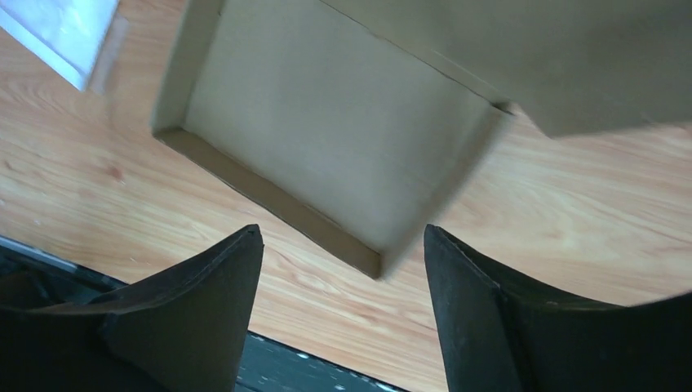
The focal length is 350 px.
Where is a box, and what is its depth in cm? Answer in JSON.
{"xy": [323, 122], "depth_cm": 24.6}
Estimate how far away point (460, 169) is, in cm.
23.2
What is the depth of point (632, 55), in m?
0.09
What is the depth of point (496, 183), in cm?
22.9
